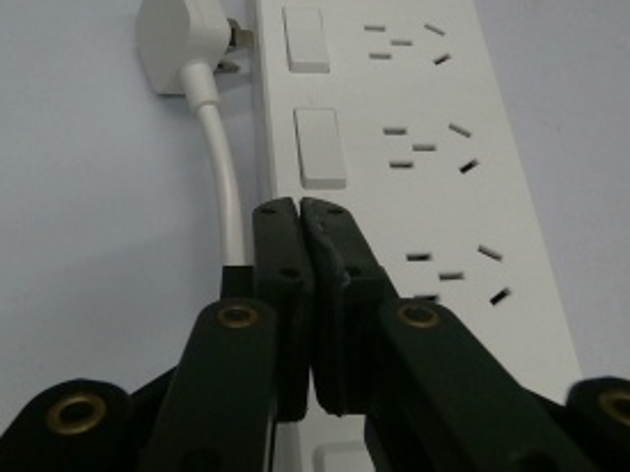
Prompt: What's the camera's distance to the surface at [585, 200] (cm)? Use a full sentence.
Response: The z-distance from the camera to the surface at [585, 200] is 20.8 cm.

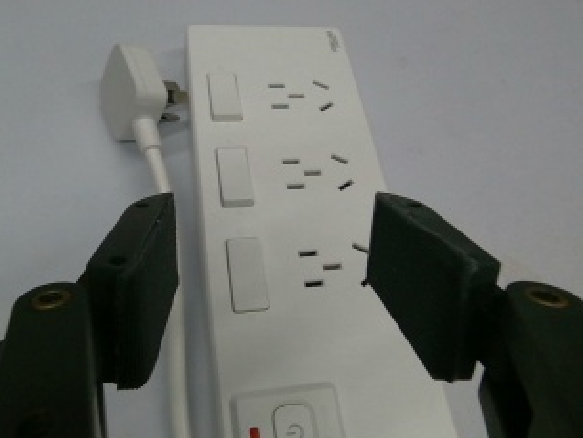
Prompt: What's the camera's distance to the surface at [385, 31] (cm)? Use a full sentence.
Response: The z-distance from the camera to the surface at [385, 31] is 27.8 cm.

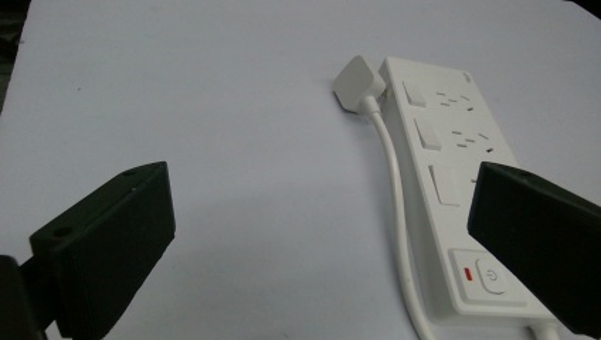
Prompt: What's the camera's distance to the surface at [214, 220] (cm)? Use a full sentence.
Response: The z-distance from the camera to the surface at [214, 220] is 18.0 cm.

